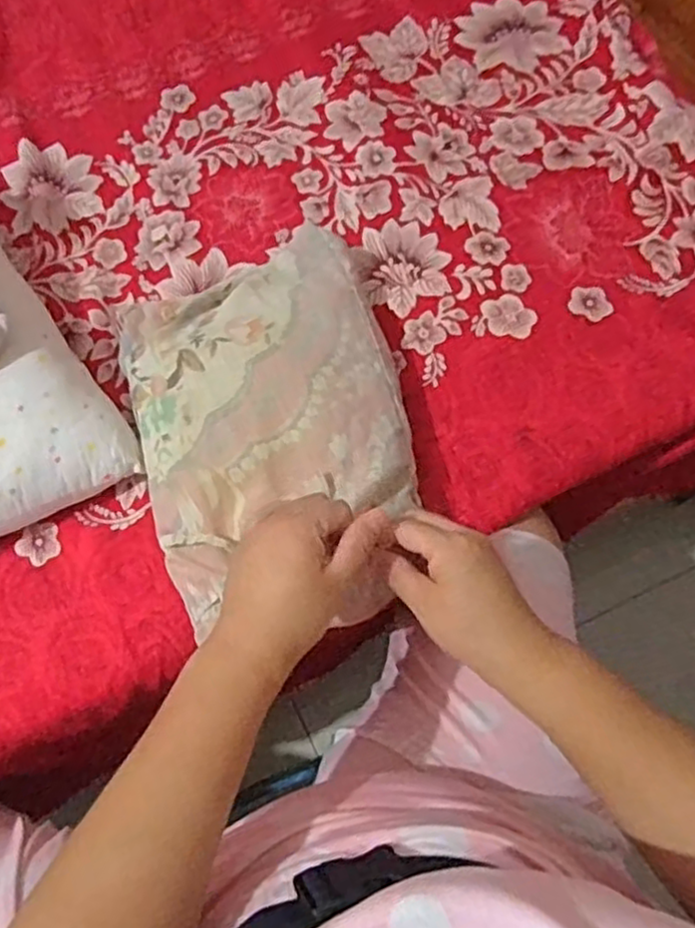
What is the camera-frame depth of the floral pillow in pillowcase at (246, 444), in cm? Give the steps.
Edge pixels: (294, 231), (403, 513)
Actual size parallel to the image plane ≈ 26.7 cm
Size in pixels = √((403 - 294)² + (513 - 231)²) = 302 px
Focal length ≈ 700 px
Depth = focal length × actual size / size in pixels = 700 × 26.7 / 302 = 61.9 cm
